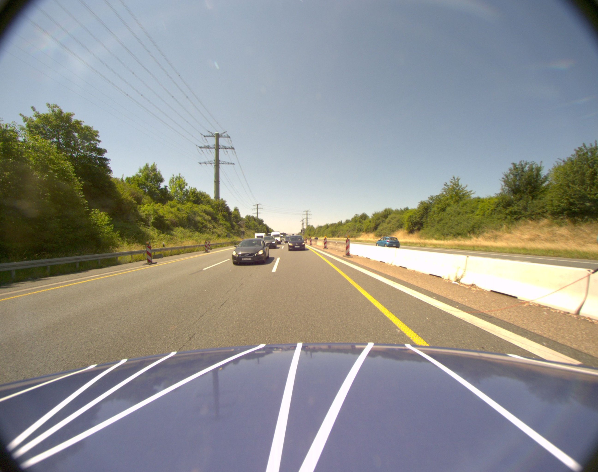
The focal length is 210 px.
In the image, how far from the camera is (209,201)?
57.5m

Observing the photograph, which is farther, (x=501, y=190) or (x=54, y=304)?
(x=501, y=190)

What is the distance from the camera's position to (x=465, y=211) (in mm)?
34209

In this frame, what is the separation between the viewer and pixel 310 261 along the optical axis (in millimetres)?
13094

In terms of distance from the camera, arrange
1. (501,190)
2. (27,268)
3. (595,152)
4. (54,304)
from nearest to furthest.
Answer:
(54,304)
(27,268)
(595,152)
(501,190)

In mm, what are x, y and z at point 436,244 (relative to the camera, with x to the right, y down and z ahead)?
(20671, 882, 31759)

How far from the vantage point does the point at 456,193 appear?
3842 centimetres

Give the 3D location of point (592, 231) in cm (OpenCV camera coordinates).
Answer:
(2683, -68, 1928)

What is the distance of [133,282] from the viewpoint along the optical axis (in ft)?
27.2

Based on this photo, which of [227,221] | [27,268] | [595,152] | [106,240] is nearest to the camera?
[27,268]

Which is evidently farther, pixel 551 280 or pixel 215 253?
pixel 215 253

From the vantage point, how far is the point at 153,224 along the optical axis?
85.1 ft

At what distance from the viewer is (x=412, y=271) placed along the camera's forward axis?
8425mm

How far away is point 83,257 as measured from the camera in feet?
41.4

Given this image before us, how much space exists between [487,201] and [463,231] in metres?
6.30

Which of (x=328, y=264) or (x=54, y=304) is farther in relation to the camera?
(x=328, y=264)

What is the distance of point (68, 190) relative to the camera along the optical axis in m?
13.2

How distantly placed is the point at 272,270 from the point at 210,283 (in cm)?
306

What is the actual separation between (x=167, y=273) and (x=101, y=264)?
21.4 ft

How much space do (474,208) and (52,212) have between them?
46.3 meters

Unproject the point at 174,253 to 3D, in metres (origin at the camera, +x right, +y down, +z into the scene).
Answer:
(-12.47, 1.53, 20.76)

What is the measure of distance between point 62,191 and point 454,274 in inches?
819

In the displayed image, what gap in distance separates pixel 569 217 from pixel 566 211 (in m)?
0.70
